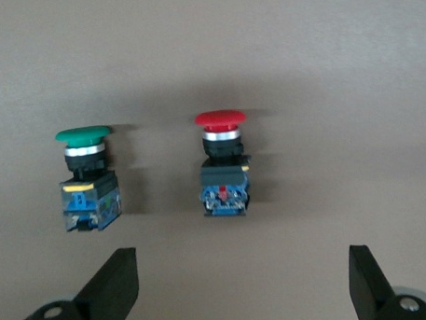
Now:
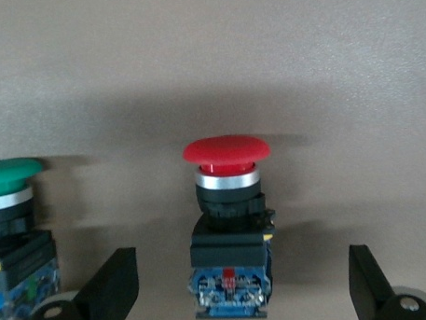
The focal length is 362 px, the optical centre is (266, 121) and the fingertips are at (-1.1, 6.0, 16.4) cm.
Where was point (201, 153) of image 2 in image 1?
[205, 119]
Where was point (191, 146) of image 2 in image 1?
[199, 116]
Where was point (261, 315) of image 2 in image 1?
[242, 214]
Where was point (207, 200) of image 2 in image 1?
[208, 146]
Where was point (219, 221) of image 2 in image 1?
[216, 159]
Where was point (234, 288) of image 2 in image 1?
[226, 198]
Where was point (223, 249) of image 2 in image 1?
[219, 175]
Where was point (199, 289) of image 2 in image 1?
[205, 199]
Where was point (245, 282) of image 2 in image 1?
[232, 194]
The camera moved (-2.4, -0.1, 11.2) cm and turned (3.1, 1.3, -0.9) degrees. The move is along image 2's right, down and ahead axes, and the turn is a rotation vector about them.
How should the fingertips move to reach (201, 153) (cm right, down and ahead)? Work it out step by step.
Match in image 1: (205, 119)
Lens distortion: small
Corrected for the turn = (205, 119) rotated by (-3.1, -1.3, 0.9) degrees = (196, 138)
Shift in y = 138 - 153 = -15 px
Pixels from centre = 138 - 121 = 17 px
Depth = (focal length × move down - pixels from centre × move ahead) / shift = (362 × (-0.1) - 17 × 11.2) / (-15) = (-36.2 - 190.4) / (-15) = -226.6 / (-15) = 15.1 cm
Right of the camera = (x - centre x) × depth / focal length = (201 - 266) × 15.1 / 362 = -2.7 cm
Down from the camera = (y - centre y) × depth / focal length = (153 - 121) × 15.1 / 362 = 1.3 cm
From the fingertips = (right, down, depth) - fingertips = (-2.7, 1.3, 15.1) - (-1.1, 6.0, 16.4) = (-1.6, -4.7, -1.3) cm
Between the fingers? no
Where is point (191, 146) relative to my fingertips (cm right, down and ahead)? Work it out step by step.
Match in image 1: (199, 116)
Lens distortion: small
Corrected for the turn = (199, 116) rotated by (-3.1, -1.3, 0.9) degrees = (190, 134)
Shift in y = 134 - 146 = -12 px
Pixels from centre = 134 - 121 = 13 px
Depth = (focal length × move down - pixels from centre × move ahead) / shift = (362 × (-0.1) - 13 × 11.2) / (-12) = (-36.2 - 145.6) / (-12) = -181.8 / (-12) = 15.2 cm
Right of the camera = (x - centre x) × depth / focal length = (191 - 266) × 15.2 / 362 = -3.1 cm
Down from the camera = (y - centre y) × depth / focal length = (146 - 121) × 15.2 / 362 = 1.0 cm
From the fingertips = (right, down, depth) - fingertips = (-3.1, 1.0, 15.2) - (-1.1, 6.0, 16.4) = (-2.0, -5.0, -1.2) cm
Between the fingers? no
